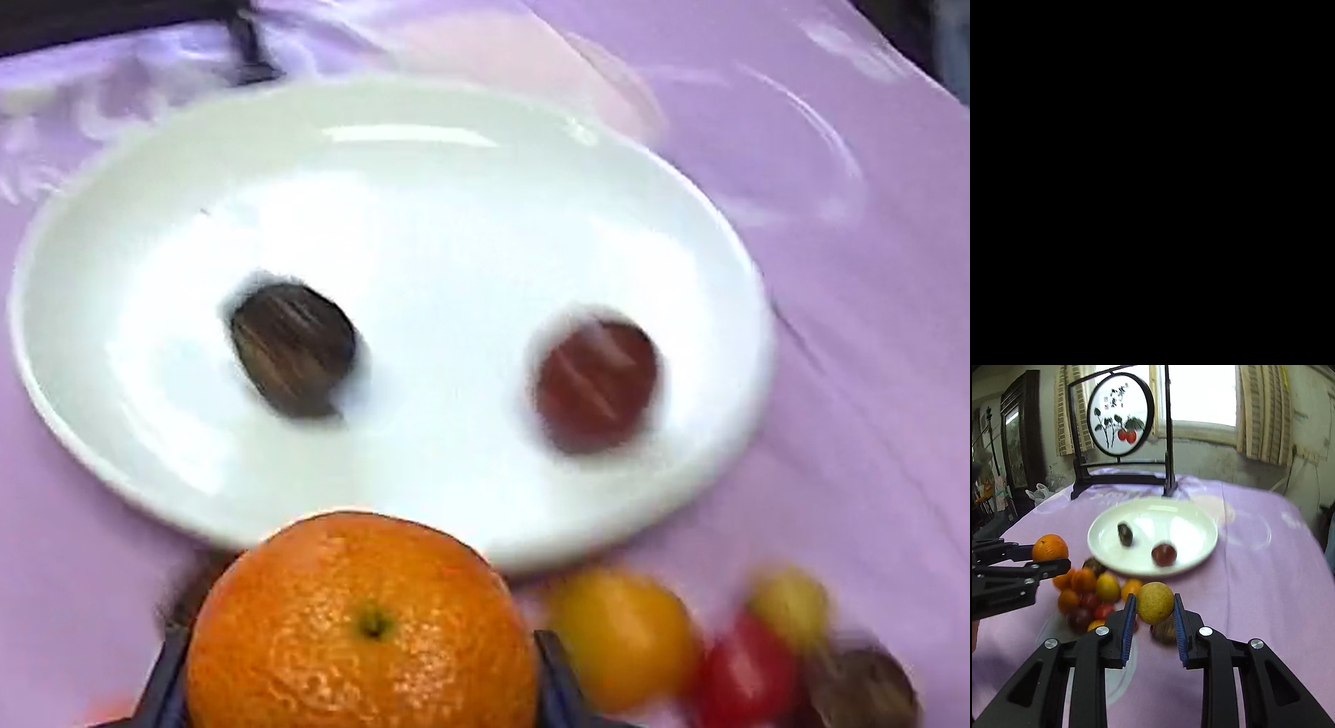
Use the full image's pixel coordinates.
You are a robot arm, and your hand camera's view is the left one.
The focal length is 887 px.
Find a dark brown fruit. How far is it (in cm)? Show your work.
Location: (295, 351)
Endpoints: (242, 290), (340, 396)
Size in pixels = sqrt((340 - 242)^2 + (396 - 290)^2) = 144 px
Physical size ≈ 4.2 cm
Depth = focal length * physical size / size in pixels = 887 * 4.2 / 144 = 25.9 cm
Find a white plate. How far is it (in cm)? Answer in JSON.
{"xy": [396, 167], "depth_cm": 36.4}
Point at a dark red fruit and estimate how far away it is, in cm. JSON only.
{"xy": [597, 384], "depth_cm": 24.3}
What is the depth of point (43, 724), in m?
0.21
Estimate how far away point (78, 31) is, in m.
0.42
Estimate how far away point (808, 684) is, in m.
0.20
